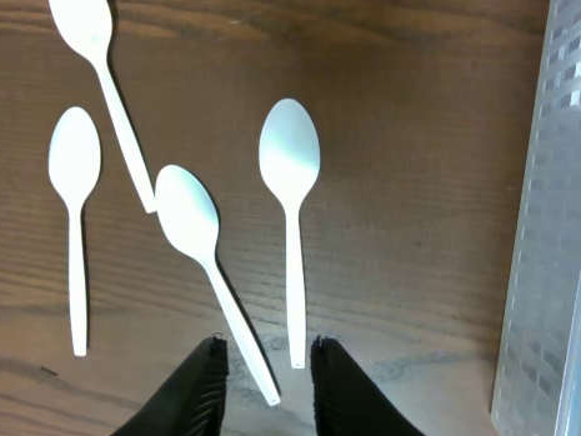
<question>How far from the point at x=231, y=15 is the point at x=340, y=231?
(A) 71 millimetres
(B) 33 millimetres
(C) 319 millimetres
(D) 150 millimetres</question>
<answer>(D) 150 millimetres</answer>
<question>For the log: distance between the point at x=301, y=140 and the point at x=329, y=171? Use millimeters.</question>
<answer>26 millimetres.</answer>
<question>How far apart are the point at x=288, y=114 and the point at x=195, y=61 in real space, point to point?
(A) 68 millimetres
(B) 112 millimetres</question>
<answer>(A) 68 millimetres</answer>
<question>Is the gap between the camera and the point at x=301, y=140 smaller than 100 millimetres?
(A) Yes
(B) No</question>
<answer>(B) No</answer>
<question>how far away is the point at x=340, y=231 from the camera in this shot
(A) 140 millimetres
(B) 255 millimetres</question>
<answer>(B) 255 millimetres</answer>
<question>Depth estimate for the point at x=452, y=146, please.
(A) 467 millimetres
(B) 247 millimetres</question>
<answer>(B) 247 millimetres</answer>
<question>Give me the range from the camera to the point at x=329, y=171.
(A) 147 millimetres
(B) 252 millimetres</question>
<answer>(B) 252 millimetres</answer>
<question>Work out how far the point at x=288, y=114 is from the camera's viewpoint.
(A) 251 millimetres
(B) 701 millimetres
(C) 1171 millimetres
(D) 419 millimetres</question>
<answer>(A) 251 millimetres</answer>
